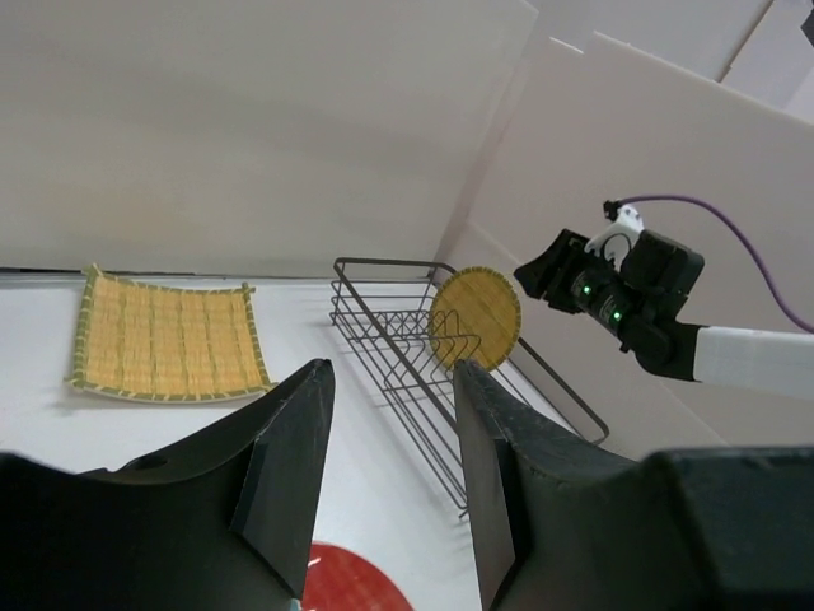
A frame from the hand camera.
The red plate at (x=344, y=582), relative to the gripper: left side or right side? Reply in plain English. To line up with the red plate at (x=344, y=582), the gripper must shift left.
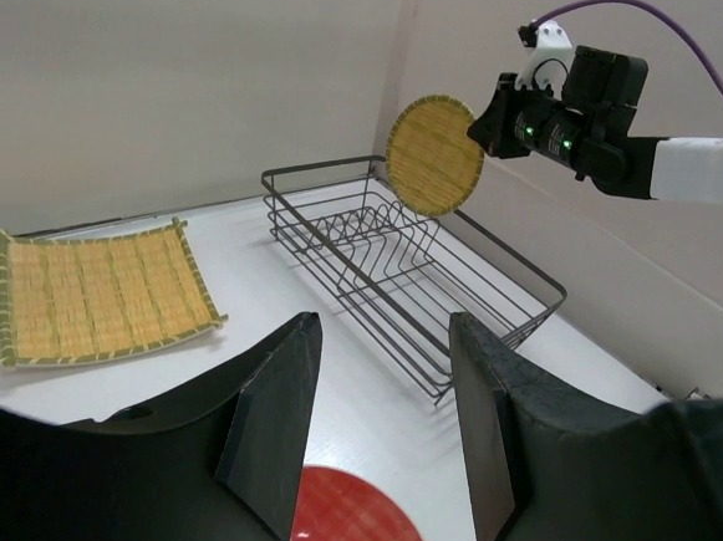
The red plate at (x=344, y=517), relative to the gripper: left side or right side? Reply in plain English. To line up with the red plate at (x=344, y=517), the gripper must shift left.
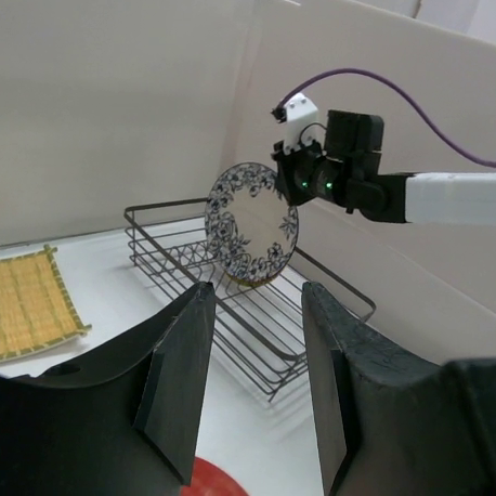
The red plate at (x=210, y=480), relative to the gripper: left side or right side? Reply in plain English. To line up with the red plate at (x=210, y=480), the gripper must shift left.
